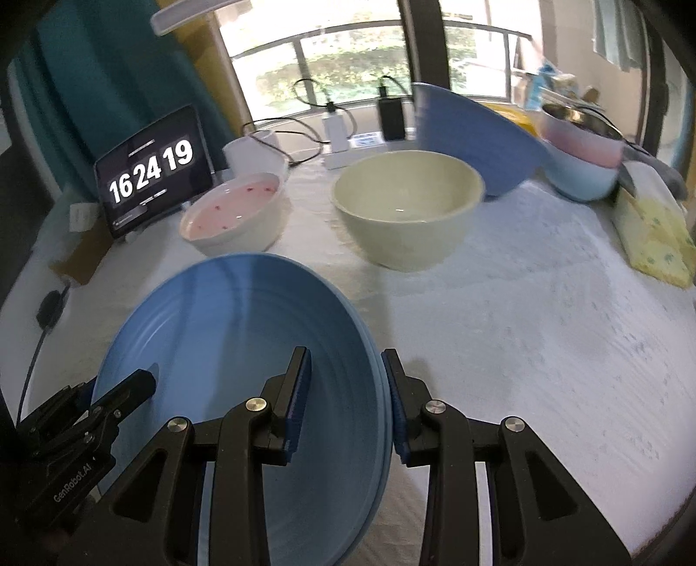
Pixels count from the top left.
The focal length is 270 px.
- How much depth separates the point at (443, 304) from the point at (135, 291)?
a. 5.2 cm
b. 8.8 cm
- b. 8.8 cm
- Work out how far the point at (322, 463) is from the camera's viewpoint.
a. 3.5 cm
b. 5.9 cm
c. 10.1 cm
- c. 10.1 cm
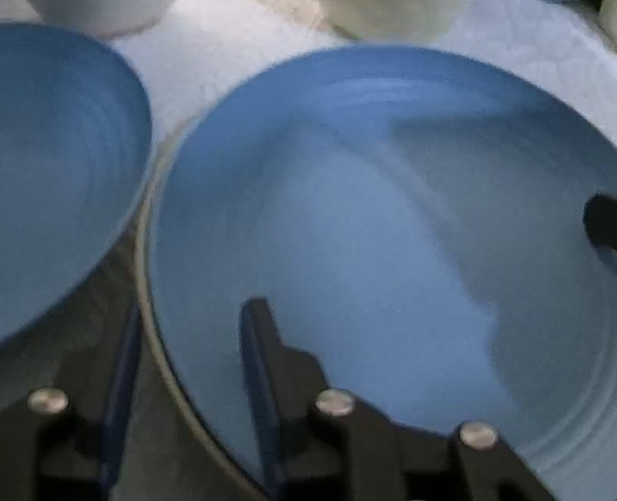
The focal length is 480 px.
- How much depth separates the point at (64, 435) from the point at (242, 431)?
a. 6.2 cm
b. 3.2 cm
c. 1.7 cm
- b. 3.2 cm
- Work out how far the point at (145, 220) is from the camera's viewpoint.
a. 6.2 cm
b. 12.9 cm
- b. 12.9 cm
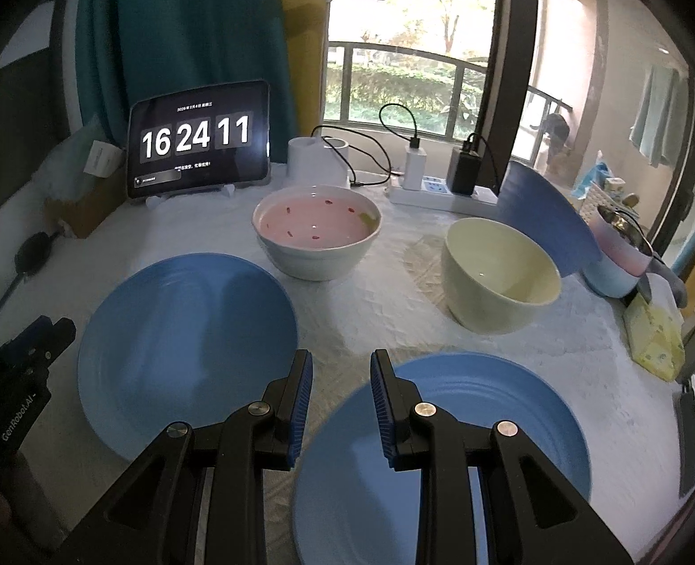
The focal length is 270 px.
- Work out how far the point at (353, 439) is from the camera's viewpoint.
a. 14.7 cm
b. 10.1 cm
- a. 14.7 cm
